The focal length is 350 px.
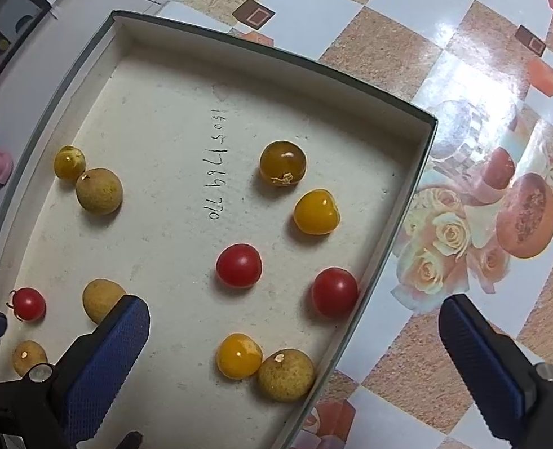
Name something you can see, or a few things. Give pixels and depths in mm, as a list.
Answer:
- longan [286,374]: 146 mm
- shallow white tray [415,176]: 144 mm

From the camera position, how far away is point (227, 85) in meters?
0.19

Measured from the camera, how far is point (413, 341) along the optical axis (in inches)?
6.43

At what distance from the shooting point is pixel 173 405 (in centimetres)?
17.1

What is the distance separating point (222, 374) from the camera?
17.1 centimetres

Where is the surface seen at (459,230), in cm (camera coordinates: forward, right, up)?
(16.8, 9.8, -0.5)

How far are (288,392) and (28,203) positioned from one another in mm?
195

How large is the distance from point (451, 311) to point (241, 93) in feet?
0.52

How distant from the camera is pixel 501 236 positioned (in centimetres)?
16.3

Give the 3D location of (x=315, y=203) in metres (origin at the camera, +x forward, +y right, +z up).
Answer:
(0.158, 0.018, 0.009)

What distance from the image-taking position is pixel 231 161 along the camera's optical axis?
18.4 cm

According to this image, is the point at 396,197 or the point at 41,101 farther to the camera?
the point at 41,101

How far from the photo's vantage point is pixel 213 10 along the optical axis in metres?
0.21

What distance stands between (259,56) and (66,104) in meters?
0.13

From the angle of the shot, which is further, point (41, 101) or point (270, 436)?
point (41, 101)

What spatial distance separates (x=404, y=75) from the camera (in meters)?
0.18

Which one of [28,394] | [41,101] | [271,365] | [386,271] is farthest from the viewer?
[41,101]

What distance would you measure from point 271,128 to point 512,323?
174 millimetres
